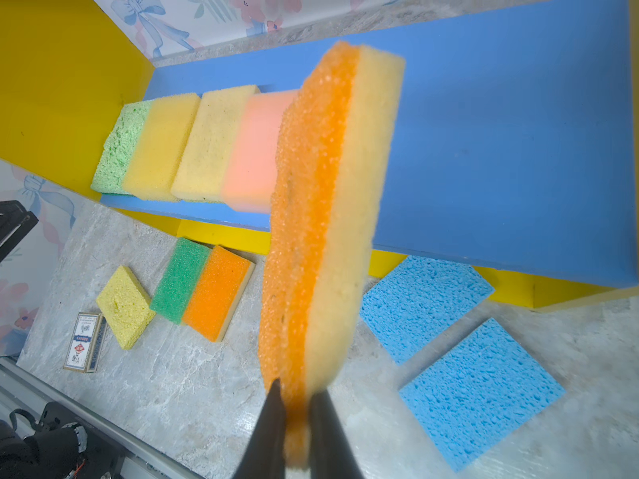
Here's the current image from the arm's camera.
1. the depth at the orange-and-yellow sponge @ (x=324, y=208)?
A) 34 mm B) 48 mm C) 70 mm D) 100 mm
C
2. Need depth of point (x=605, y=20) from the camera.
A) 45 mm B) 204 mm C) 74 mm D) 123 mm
B
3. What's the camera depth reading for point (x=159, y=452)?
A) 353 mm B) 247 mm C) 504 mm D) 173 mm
A
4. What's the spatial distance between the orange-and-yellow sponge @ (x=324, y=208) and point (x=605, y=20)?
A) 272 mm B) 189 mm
A
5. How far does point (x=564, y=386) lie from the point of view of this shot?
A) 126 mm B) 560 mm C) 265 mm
C
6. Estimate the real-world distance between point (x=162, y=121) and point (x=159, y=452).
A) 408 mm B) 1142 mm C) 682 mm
A
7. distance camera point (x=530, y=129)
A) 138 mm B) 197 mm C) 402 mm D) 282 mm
B
